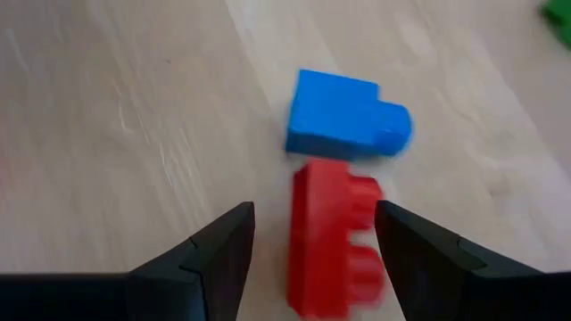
You're trying to reach the blue block @ x=343, y=123. Move left or right? Tell me briefly.
From what I can see, right.
Would you say the end effector should go up or down, in its camera view, to point directly at the blue block @ x=343, y=123? Tell me briefly.
It has to go up to point at the blue block @ x=343, y=123.
what's the in-plane offset to the red block @ x=335, y=234 from the tool tip's line
Give it in millimetres. Tell me briefly.
Shift it 8 mm to the right and 12 mm down.
I need the approach-axis distance from the fingertips to the blue block @ x=343, y=123. Give it in millimetres. Tell me briefly.
Close to 30 mm.
what depth is the red block @ x=335, y=234 at
Give it in millimetres. Tell me briefly.
Its depth is about 116 mm.
